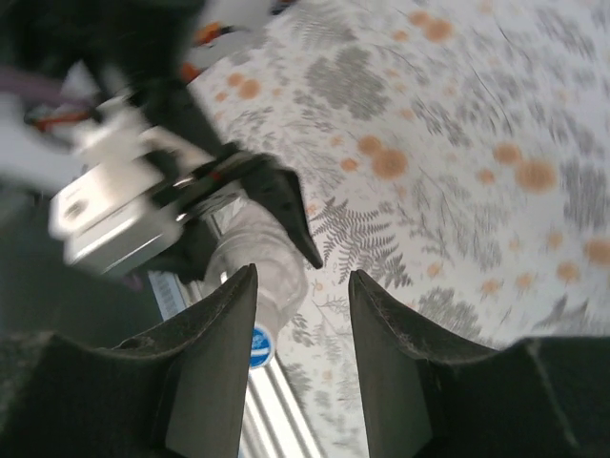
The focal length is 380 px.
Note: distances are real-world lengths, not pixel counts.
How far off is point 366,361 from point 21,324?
74.1 centimetres

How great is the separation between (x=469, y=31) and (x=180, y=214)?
1.696ft

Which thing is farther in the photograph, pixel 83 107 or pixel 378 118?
pixel 378 118

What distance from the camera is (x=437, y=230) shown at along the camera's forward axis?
0.46 meters

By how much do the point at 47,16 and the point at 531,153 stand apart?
0.48 meters

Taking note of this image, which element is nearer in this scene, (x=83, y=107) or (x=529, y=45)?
(x=83, y=107)

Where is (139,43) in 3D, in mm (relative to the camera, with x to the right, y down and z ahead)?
(-85, -94, 189)

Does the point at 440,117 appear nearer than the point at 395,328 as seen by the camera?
No

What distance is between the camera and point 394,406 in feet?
0.23

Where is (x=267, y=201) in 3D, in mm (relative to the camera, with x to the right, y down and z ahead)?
(-24, -15, 224)

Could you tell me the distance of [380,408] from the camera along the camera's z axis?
0.277 ft

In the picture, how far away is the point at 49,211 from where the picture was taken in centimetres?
70.1

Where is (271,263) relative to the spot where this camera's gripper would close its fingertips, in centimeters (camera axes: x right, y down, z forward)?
(-2.0, 0.3, 8.1)

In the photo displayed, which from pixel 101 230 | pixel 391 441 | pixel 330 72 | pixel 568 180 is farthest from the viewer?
pixel 330 72

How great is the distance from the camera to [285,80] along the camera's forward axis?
0.61 m

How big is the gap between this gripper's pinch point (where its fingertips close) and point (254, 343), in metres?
0.05

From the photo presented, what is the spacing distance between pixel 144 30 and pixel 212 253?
0.15 m

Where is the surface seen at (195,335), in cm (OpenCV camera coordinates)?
(-2.4, 2.3, 8.0)

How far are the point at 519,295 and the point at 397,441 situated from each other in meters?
0.40

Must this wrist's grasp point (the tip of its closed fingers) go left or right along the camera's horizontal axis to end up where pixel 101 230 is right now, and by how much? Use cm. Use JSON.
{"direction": "left", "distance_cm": 8.2}

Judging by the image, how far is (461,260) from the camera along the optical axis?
43.6 centimetres

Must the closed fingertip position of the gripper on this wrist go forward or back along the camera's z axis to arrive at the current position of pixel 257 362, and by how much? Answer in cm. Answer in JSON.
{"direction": "forward", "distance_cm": 3.4}

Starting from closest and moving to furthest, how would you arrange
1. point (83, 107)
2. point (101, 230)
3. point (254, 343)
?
point (83, 107) < point (101, 230) < point (254, 343)

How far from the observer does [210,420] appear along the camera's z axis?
3.03 inches

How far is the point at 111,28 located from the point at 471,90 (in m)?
0.45

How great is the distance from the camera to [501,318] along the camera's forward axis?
15.90 inches

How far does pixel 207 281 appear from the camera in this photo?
25.8cm
